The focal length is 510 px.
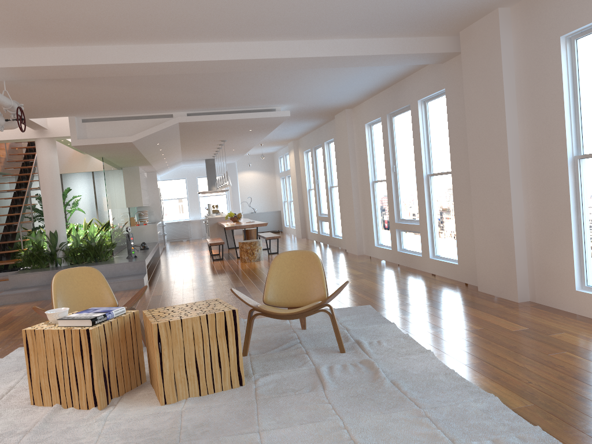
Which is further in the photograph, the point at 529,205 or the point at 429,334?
the point at 529,205

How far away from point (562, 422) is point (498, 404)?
13.0 inches

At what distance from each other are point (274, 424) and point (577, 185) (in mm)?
3236

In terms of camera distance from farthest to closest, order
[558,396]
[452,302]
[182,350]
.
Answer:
[452,302], [182,350], [558,396]

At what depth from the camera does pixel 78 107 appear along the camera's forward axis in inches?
280

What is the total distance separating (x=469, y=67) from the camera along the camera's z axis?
5.35 metres

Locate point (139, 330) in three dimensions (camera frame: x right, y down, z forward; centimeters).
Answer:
(-110, 77, 361)

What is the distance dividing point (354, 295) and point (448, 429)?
11.3 ft

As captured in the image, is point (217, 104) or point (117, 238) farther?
point (117, 238)

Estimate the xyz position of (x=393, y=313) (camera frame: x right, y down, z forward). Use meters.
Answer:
(0.95, 0.89, 4.96)

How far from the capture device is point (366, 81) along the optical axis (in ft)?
23.3

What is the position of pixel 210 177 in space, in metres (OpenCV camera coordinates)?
(-2.56, -1.34, 15.37)

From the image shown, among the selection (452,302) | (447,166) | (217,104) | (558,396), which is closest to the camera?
(558,396)

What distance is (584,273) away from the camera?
4.32 metres

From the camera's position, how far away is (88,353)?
3.18 m

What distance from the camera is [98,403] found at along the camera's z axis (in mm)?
3182

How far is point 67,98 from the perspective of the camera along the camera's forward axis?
652 centimetres

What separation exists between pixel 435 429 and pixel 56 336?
7.65ft

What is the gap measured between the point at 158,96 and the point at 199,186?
1127 cm

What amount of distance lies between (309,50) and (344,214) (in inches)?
204

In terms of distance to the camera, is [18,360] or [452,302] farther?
[452,302]

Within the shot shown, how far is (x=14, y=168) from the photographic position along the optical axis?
10934 millimetres

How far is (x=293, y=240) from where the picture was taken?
13.8m
